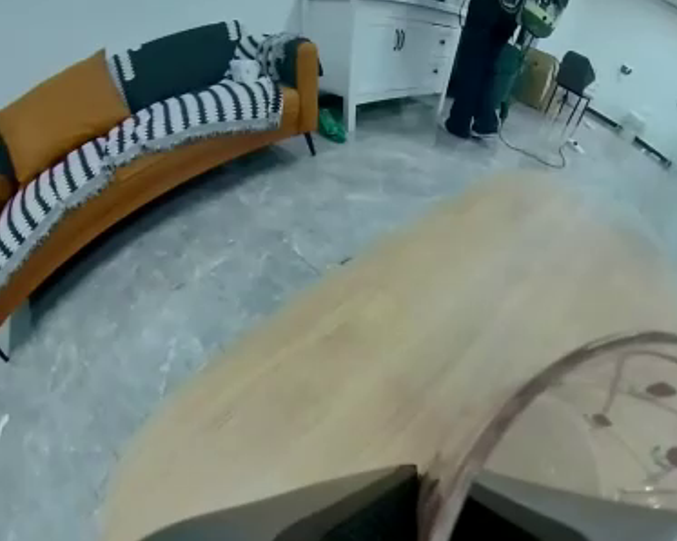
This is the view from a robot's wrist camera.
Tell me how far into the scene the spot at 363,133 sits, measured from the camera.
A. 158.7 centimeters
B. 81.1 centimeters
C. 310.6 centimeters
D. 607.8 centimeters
A
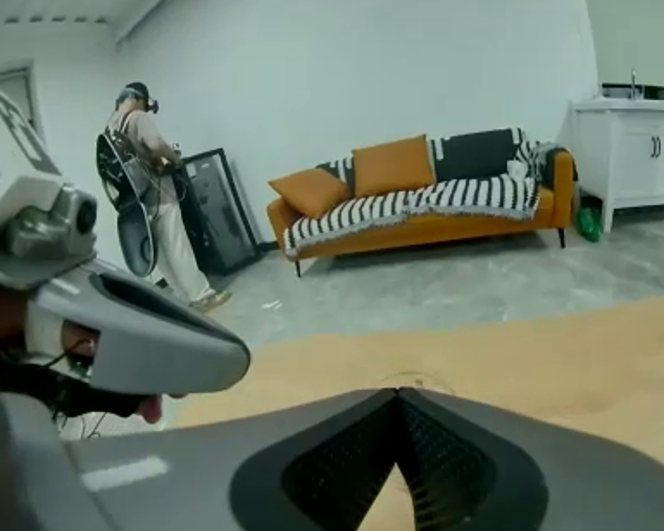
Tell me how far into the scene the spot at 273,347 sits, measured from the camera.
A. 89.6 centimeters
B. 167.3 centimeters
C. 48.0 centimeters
C
